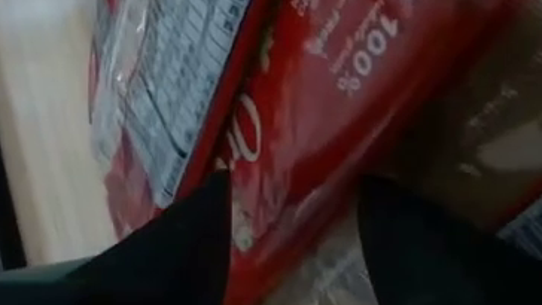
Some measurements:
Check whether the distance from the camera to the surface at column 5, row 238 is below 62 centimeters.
yes
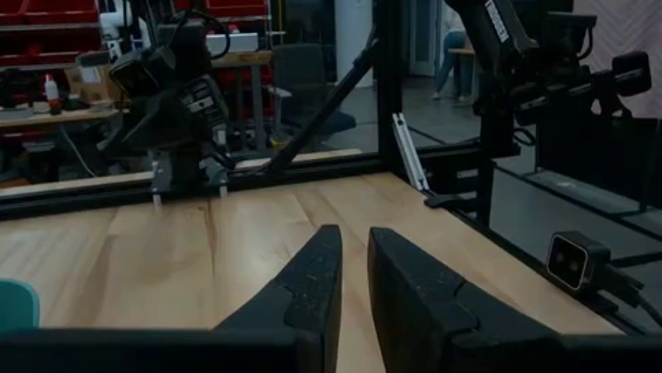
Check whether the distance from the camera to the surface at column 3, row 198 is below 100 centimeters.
yes
